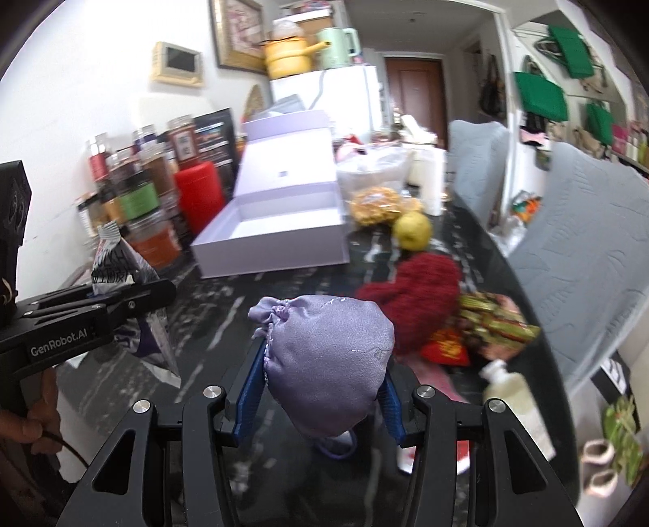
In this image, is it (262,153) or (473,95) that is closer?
(262,153)

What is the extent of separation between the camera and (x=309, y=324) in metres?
0.095

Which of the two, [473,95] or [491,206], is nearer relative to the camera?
[491,206]

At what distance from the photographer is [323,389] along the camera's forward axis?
84 mm

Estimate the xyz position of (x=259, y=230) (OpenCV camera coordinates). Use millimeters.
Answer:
(-114, -89, 468)

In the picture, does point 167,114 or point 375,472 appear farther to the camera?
point 167,114

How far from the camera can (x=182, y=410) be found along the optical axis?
2.68 inches

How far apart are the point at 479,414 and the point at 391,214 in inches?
14.46

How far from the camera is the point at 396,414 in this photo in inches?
2.73

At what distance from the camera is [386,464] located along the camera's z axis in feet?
0.434

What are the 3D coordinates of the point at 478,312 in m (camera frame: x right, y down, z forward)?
(0.129, 0.029, 0.171)

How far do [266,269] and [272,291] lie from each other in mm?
50

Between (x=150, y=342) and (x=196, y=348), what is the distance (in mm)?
119

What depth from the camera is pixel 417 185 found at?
59.5 centimetres

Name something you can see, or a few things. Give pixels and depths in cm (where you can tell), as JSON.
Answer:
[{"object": "lilac satin drawstring pouch", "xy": [328, 357], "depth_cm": 8.6}, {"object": "green-gold striped cloth", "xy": [494, 324], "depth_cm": 16.1}, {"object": "red packet", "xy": [446, 348], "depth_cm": 17.5}, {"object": "small bottle", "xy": [515, 393], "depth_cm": 12.8}, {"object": "open lilac box", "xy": [280, 226]}, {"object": "yellow fruit", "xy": [412, 228], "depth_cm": 31.3}]

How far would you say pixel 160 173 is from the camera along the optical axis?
0.374 metres

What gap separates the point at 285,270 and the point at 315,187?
0.231 m

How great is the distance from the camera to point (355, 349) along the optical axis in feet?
0.279
